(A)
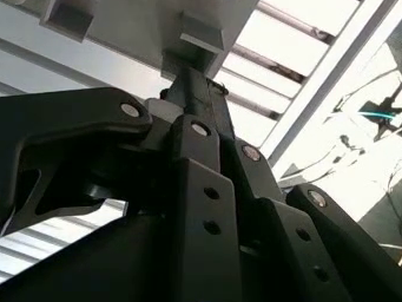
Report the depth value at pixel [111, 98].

111 millimeters

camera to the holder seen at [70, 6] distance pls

339 millimeters

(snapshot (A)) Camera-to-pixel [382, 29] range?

367 millimeters

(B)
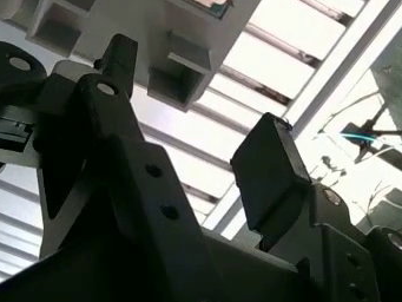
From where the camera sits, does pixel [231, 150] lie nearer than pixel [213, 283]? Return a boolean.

False

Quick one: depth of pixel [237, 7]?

340 millimeters

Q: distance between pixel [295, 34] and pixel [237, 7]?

53 millimeters

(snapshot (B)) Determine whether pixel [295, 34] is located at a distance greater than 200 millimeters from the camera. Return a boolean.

True

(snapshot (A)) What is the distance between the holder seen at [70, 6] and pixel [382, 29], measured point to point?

241 millimeters

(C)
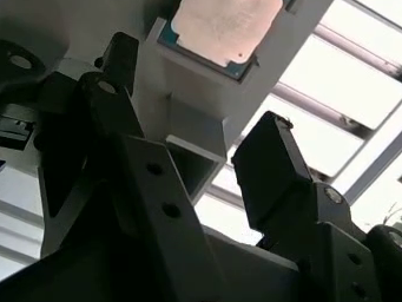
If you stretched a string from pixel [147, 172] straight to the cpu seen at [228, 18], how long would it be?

151 millimeters

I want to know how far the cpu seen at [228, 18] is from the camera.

218 millimeters

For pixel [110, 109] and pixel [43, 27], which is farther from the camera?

Pixel [43, 27]

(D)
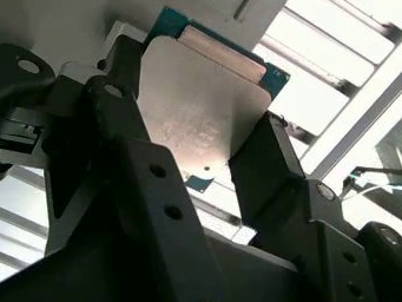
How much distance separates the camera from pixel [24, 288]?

63 millimeters

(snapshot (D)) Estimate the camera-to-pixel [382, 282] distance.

108 millimeters

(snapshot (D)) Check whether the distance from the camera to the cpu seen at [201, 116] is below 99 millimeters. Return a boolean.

False

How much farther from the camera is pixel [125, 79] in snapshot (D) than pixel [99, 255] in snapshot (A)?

47 millimeters

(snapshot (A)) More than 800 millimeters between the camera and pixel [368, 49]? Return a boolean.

False

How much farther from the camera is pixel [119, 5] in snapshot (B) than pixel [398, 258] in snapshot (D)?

227 millimeters

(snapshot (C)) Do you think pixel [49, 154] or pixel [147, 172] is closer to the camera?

Pixel [147, 172]

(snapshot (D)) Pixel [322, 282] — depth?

86 millimeters

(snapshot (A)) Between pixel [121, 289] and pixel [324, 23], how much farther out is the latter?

292 millimeters

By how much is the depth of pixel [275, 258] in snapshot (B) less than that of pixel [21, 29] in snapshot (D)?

150 millimeters

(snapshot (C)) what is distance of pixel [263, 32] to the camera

223 millimeters

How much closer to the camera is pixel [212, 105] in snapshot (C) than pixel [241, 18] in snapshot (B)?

84 millimeters

